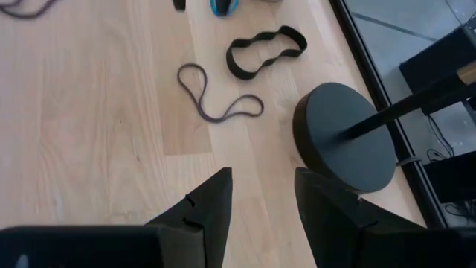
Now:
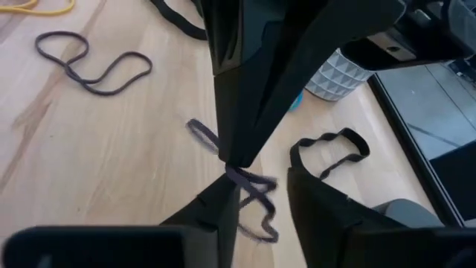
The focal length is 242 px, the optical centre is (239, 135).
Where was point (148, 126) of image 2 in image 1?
[80, 44]
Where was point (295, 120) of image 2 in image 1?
[232, 24]
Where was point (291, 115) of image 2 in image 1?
[228, 18]
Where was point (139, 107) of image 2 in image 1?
[67, 27]
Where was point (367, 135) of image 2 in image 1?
[310, 30]
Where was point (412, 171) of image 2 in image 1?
[353, 60]
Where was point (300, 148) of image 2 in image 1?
[235, 48]
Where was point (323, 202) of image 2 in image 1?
on the gripper
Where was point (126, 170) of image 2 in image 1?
[67, 83]
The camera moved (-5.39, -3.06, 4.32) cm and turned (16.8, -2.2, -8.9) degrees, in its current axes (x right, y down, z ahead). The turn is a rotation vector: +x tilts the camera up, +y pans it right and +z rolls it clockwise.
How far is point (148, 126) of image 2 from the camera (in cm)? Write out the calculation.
In image 1: (80, 44)
Lens distortion: small
Without the rotation = (80, 44) rotated by (-16.8, 2.2, 8.9) degrees = (113, 100)
Disparity in x = 113 - 148 = -35 px
Pixels from centre = 113 - 239 = -126 px
Depth = (focal length * move right - pixels from centre * move ahead) / disparity = (242 * (-5.39) - (-126) * 4.32) / (-35) = (-1304.38 - (-544.32)) / (-35) = -760.06 / (-35) = 21.7 cm
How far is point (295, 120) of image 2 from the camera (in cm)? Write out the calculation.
In image 1: (232, 24)
Lens distortion: small
Without the rotation = (232, 24) rotated by (-16.8, 2.2, 8.9) degrees = (252, 102)
Disparity in x = 252 - 295 = -43 px
Pixels from centre = 252 - 239 = 13 px
Depth = (focal length * move right - pixels from centre * move ahead) / disparity = (242 * (-5.39) - 13 * 4.32) / (-43) = (-1304.38 - 56.16) / (-43) = -1360.54 / (-43) = 31.6 cm
